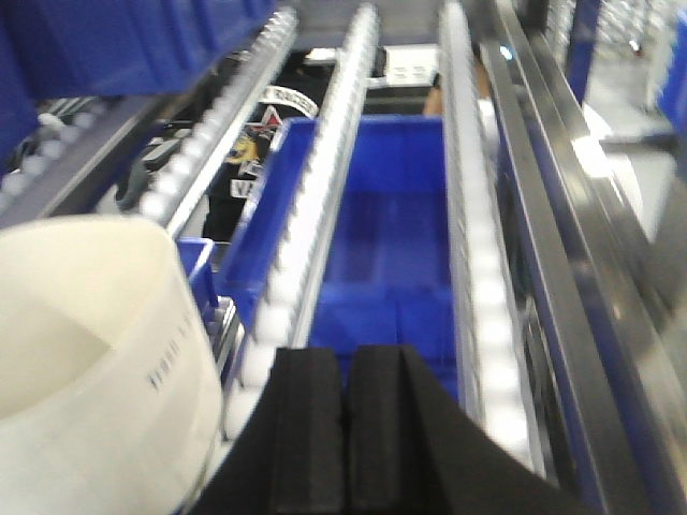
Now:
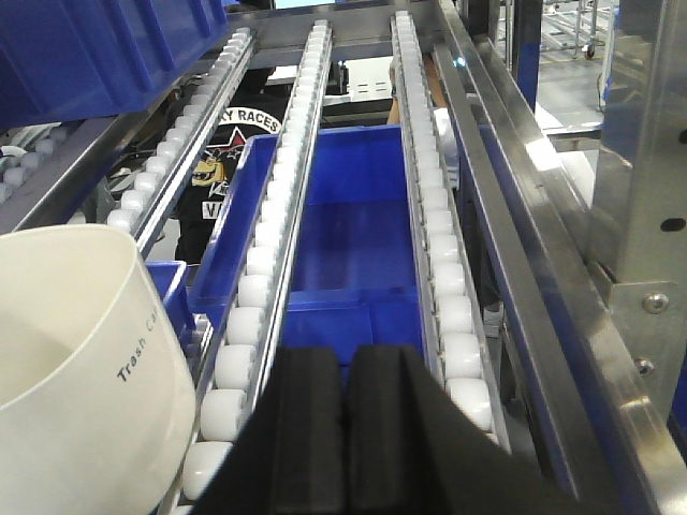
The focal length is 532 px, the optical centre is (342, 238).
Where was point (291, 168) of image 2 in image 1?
[329, 162]
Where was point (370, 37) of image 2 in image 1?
[418, 24]
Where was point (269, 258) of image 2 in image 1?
[303, 255]
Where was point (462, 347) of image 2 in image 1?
[498, 363]
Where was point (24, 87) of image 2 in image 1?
[66, 59]
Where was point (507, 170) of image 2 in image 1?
[555, 174]
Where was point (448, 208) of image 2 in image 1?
[491, 215]
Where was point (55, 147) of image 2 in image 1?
[92, 122]
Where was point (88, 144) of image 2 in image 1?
[125, 120]
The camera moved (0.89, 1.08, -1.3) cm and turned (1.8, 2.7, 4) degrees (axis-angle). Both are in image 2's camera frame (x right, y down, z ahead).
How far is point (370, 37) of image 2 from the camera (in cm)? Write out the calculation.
Same point in image 1: (418, 24)
Lens distortion: small
With the camera's turn undone = (418, 24) rotated by (-1.8, -2.7, -4) degrees = (378, 40)
Parallax in x = 378 − 370 = 8 px, too small to triangulate
Depth ≈ 102.9 cm
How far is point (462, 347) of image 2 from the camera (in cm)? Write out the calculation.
Same point in image 1: (498, 363)
Lens distortion: small
With the camera's turn undone = (498, 363) rotated by (-1.8, -2.7, -4) degrees = (481, 369)
Parallax in y = 369 − 347 = 22 px
Pixels from centre = 369 − 238 = 131 px
Depth = (focal length × move down − pixels from centre × move ahead) ÷ parallax = (532 × 1.08 − 131 × (-1.3)) ÷ 22 = (574.56 − (-170.3)) ÷ 22 = 744.86 ÷ 22 = 33.9 cm
